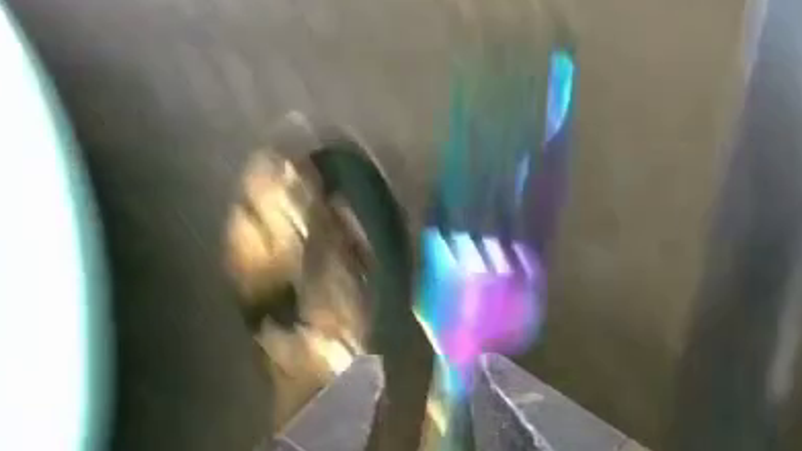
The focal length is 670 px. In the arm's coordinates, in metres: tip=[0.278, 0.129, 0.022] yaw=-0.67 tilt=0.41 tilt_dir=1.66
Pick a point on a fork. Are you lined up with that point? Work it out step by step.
Fork: pixel (491, 281)
Spot straight below the gripper: (483, 351)
Error right in the picture ~ 0.003 m
Error up in the picture ~ 0.017 m
Picture right, in the arm's axes = (cos(yaw), sin(yaw)) = (cos(-0.67), sin(-0.67)) = (0.784, -0.621)
Picture up, in the arm's axes = (-sin(yaw), cos(yaw)) = (0.621, 0.784)
Move = error right * picture right + error up * picture up = 0.003 * (0.784, -0.621) + 0.017 * (0.621, 0.784) = (0.013, 0.011) m
Target = tip + move = (0.278, 0.129) + (0.013, 0.011) = (0.291, 0.140) m
Distance to move = sqrt(0.013**2 + 0.011**2) = 0.017 m
Lined up (within 0.02 m)? 0.017 < 0.02, so yes
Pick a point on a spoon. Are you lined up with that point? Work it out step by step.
Spoon: pixel (312, 261)
Spot straight below the gripper: (483, 351)
Error right in the picture ~ -0.034 m
Error up in the picture ~ 0.020 m
Picture right, in the arm's axes = (cos(yaw), sin(yaw)) = (cos(-0.67), sin(-0.67)) = (0.784, -0.621)
Picture up, in the arm's axes = (-sin(yaw), cos(yaw)) = (0.621, 0.784)
Move = error right * picture right + error up * picture up = -0.034 * (0.784, -0.621) + 0.020 * (0.621, 0.784) = (-0.014, 0.037) m
Target = tip + move = (0.278, 0.129) + (-0.014, 0.037) = (0.264, 0.166) m
Distance to move = sqrt((-0.014)**2 + 0.037**2) = 0.040 m
Lined up (within 0.02 m)? 0.040 >= 0.02, so no
